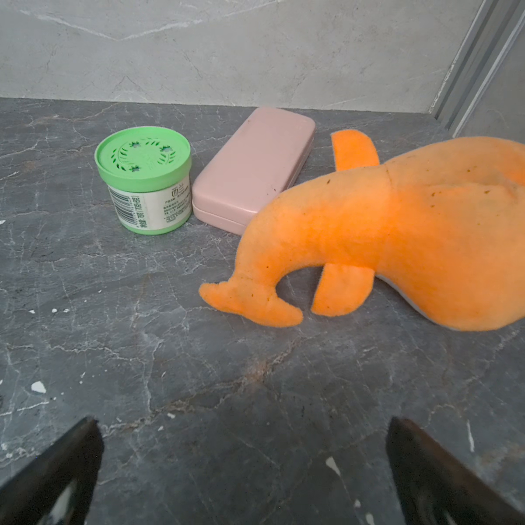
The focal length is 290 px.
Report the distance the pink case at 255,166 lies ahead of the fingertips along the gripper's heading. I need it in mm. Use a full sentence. For the fingertips to be even with the pink case at 255,166, the arm must advance 192 millimeters.
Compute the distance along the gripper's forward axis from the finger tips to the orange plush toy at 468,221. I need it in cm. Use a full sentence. The fingertips would draw even with the orange plush toy at 468,221 after a forward move of 8.7 centimeters.
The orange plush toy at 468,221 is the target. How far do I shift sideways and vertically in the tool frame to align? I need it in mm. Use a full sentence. The alignment correction needed for the orange plush toy at 468,221 in gripper coordinates is 115 millimeters right and 37 millimeters up.
